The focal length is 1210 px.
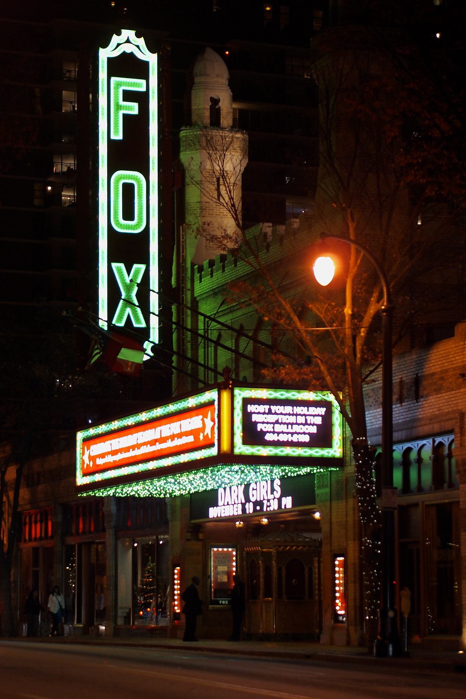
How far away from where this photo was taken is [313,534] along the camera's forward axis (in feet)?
114

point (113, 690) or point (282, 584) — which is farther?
point (282, 584)

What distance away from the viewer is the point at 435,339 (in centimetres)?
3041

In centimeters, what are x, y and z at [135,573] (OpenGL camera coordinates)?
(-341, -780, -4206)

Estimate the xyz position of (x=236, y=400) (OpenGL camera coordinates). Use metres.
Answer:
(0.07, -1.20, -28.44)

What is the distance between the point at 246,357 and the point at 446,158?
9.06 meters

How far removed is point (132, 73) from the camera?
115ft

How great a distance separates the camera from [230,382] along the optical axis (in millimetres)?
28391

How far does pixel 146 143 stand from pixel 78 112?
216cm

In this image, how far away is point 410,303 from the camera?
90.7 feet

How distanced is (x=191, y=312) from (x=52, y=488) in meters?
12.7

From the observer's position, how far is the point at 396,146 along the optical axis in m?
29.9

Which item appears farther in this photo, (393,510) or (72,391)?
(72,391)

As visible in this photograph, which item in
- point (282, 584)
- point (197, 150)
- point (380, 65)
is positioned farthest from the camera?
point (197, 150)

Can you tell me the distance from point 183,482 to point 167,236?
7031 mm

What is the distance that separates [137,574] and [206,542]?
5297mm

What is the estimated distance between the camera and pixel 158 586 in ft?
132

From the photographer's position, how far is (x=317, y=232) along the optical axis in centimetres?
3127

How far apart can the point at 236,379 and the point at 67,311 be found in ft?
20.8

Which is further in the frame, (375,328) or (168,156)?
(168,156)

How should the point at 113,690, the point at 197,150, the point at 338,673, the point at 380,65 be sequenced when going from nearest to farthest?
1. the point at 113,690
2. the point at 338,673
3. the point at 380,65
4. the point at 197,150

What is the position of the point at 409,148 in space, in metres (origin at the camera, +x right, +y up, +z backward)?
(3.48, 3.98, -23.88)

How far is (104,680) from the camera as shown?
17.8 m
